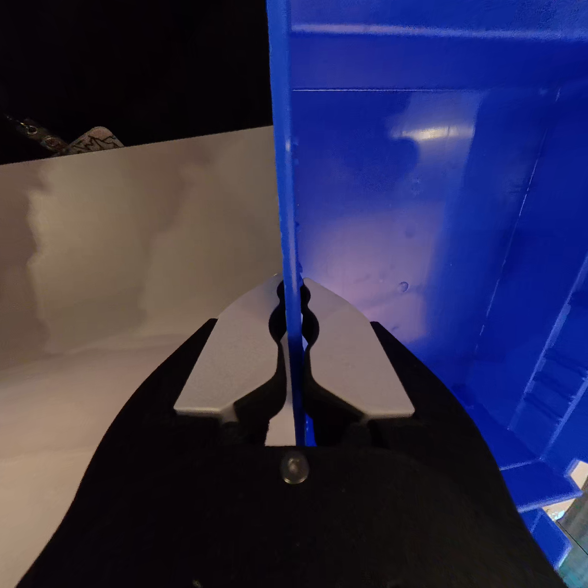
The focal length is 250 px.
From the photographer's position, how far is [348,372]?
7.5 cm

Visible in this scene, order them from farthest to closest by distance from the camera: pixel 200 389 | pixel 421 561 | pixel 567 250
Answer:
pixel 567 250 > pixel 200 389 > pixel 421 561

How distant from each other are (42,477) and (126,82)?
13.35 inches

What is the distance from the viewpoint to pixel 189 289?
0.583 feet

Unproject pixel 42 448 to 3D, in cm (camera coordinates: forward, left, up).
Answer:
(21.2, 21.6, -13.2)

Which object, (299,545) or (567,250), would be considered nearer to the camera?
(299,545)

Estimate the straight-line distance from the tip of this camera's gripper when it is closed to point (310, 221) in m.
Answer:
0.049

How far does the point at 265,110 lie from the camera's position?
193mm

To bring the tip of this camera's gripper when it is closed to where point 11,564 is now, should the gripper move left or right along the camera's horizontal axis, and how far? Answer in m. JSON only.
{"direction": "left", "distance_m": 0.306}

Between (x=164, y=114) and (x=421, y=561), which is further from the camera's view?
(x=164, y=114)

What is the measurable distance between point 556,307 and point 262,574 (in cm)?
24.1

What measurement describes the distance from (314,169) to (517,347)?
22.0 centimetres

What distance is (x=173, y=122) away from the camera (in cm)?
19.2

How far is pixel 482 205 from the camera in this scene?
18.3 centimetres

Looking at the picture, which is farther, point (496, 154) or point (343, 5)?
point (496, 154)

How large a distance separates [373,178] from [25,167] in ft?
0.660

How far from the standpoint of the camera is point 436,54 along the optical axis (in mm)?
115

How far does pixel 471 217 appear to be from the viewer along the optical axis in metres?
0.186

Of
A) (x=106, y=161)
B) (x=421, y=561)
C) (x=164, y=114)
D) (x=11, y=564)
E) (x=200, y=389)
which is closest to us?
(x=421, y=561)

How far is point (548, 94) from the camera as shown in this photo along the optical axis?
0.157 meters

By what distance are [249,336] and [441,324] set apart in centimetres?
20.3

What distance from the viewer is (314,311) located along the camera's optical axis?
100mm

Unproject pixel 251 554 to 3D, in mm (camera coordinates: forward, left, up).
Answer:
(40, 7, -42)

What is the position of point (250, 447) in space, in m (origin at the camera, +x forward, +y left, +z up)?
(0.054, 0.009, -0.033)

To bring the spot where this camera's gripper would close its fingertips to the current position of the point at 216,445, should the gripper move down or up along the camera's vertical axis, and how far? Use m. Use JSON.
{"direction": "down", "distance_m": 0.044}

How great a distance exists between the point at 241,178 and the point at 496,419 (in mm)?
305

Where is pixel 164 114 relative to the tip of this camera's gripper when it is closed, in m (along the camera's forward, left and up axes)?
(0.044, 0.099, 0.129)
